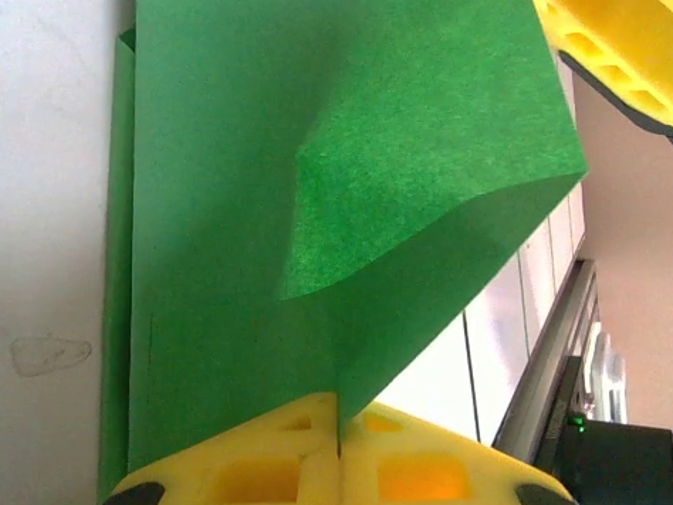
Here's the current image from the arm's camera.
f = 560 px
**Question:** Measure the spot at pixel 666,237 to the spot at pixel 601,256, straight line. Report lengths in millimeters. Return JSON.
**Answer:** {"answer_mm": 66}

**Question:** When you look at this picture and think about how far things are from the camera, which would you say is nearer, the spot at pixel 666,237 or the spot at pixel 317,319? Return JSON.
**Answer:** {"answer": "spot at pixel 317,319"}

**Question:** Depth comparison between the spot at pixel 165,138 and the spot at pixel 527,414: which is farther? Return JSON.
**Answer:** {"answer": "spot at pixel 527,414"}

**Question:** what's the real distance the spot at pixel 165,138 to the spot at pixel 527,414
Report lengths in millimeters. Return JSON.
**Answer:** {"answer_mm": 280}

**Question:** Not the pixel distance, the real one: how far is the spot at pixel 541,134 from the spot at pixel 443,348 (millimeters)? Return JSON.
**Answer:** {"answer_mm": 115}

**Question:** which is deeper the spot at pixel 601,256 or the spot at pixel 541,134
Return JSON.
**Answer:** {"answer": "spot at pixel 601,256"}

